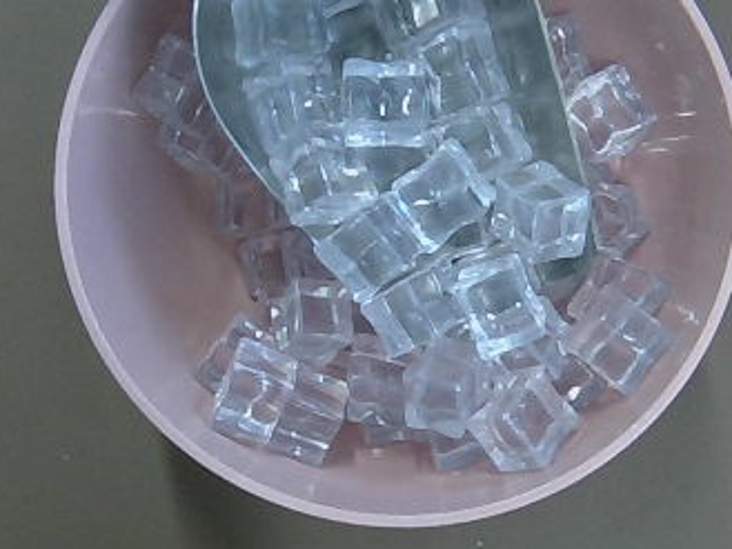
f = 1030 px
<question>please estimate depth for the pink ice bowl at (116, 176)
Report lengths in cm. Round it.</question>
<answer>33</answer>
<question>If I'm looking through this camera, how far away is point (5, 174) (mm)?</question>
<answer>404</answer>
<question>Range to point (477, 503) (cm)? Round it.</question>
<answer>29</answer>
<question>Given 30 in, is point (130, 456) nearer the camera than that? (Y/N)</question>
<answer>Y.</answer>
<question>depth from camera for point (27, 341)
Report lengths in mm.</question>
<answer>394</answer>
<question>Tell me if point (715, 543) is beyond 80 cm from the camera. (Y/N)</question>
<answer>N.</answer>
